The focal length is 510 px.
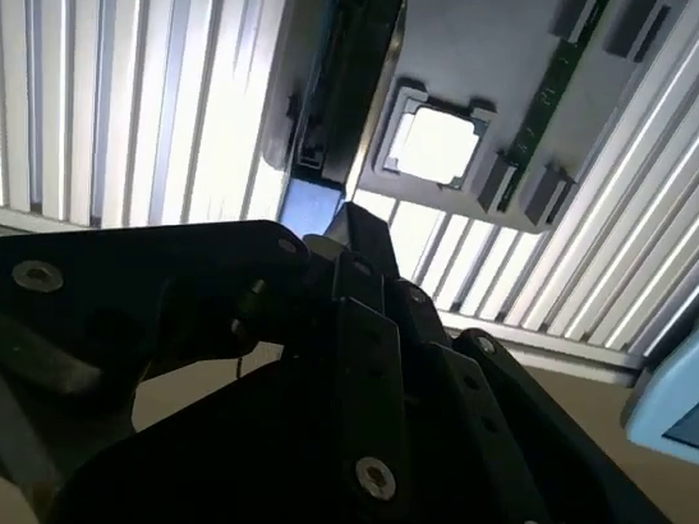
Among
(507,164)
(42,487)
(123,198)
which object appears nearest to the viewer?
(42,487)

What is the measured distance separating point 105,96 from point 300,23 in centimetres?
12.9

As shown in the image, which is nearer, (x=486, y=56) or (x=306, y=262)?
(x=306, y=262)

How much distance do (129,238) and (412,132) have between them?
0.240m

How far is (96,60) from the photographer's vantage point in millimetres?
294

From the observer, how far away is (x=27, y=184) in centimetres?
33.4

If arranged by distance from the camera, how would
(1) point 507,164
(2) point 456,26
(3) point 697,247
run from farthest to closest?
(3) point 697,247 > (1) point 507,164 > (2) point 456,26

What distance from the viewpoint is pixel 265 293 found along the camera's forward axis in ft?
0.336

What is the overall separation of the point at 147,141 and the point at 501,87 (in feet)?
0.736

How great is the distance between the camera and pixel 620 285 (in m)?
0.400

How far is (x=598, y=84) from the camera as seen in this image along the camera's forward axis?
0.306 meters

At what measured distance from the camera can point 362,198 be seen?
0.349 meters

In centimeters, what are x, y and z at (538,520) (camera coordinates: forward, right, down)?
(6.9, 2.6, 3.5)

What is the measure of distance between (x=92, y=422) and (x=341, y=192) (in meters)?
0.124

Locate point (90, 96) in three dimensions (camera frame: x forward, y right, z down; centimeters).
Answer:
(30.5, -16.0, -10.2)

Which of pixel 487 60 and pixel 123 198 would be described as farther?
pixel 123 198

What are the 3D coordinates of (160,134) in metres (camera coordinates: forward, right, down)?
(0.319, -0.121, -0.082)

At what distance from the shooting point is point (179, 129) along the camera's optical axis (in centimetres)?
31.8

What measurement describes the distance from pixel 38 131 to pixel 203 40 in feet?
0.409

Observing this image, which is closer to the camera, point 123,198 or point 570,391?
point 123,198

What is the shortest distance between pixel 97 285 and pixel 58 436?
0.023 meters

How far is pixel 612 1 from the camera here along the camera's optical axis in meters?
0.267

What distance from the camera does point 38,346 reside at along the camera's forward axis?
0.211 ft
